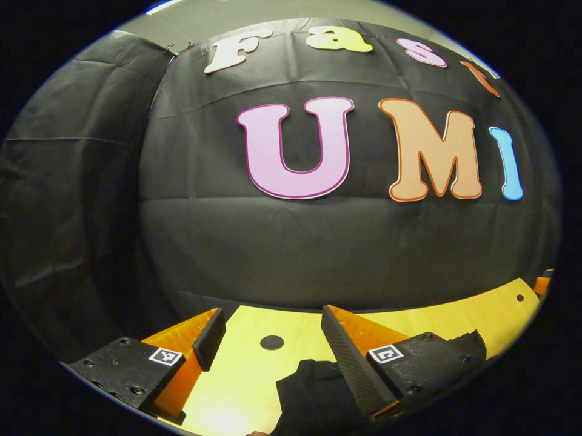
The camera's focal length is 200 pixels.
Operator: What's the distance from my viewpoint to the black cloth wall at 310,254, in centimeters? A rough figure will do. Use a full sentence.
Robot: The estimated depth of the black cloth wall at 310,254 from the camera is 46 centimeters.
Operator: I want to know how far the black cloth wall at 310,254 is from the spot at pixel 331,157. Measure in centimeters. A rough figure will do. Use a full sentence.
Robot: Going straight from the black cloth wall at 310,254 to the spot at pixel 331,157 covers 28 centimeters.
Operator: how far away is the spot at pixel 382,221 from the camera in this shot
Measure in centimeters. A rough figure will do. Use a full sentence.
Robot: In camera coordinates, the spot at pixel 382,221 has a depth of 42 centimeters.
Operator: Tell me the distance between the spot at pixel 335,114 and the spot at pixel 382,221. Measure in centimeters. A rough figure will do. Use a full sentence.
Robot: Measured in 3D, the distance from the spot at pixel 335,114 to the spot at pixel 382,221 is 33 centimeters.
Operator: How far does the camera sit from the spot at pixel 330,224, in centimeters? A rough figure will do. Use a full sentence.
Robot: From where the picture was taken, the spot at pixel 330,224 is about 45 centimeters away.
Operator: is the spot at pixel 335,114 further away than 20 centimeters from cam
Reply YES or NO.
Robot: YES.
